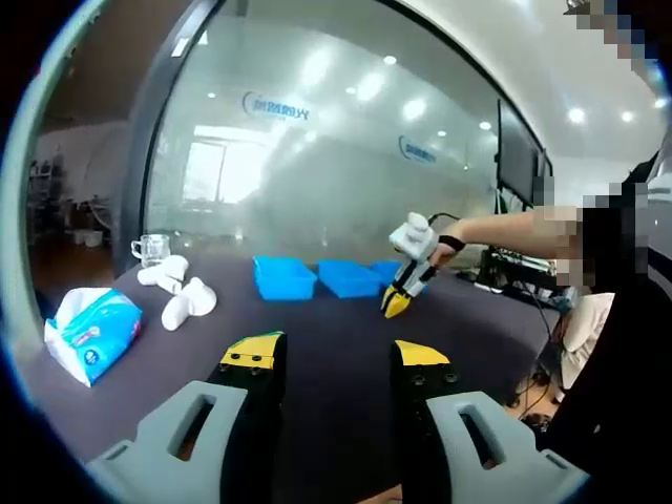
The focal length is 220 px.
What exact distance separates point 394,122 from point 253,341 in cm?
98.0

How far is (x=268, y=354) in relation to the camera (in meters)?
0.084

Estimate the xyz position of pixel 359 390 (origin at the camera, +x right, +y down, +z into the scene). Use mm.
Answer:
(21, 168, 216)

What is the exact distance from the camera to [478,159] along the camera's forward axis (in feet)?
3.796

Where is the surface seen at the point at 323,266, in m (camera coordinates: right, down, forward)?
(-0.049, 0.058, 0.607)

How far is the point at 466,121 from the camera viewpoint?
41.52 inches

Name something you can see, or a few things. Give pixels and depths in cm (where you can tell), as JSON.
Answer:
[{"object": "bins", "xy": [284, 279], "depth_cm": 43.9}, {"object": "glass mug", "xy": [149, 250]}, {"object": "tissue pack", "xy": [92, 333]}]

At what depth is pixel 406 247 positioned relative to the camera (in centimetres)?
39.1

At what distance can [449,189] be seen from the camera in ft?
3.489

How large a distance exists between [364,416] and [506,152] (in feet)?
3.253

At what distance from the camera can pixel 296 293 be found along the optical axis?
45.4cm

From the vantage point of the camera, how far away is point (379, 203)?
0.879m

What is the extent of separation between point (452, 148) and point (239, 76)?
1.074 metres

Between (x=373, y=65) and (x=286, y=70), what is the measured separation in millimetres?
399

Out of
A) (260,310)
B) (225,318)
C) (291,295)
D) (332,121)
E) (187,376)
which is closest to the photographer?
(187,376)

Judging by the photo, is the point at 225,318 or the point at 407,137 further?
the point at 407,137

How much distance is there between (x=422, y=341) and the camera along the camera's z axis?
0.342m

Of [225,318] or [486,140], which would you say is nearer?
[225,318]
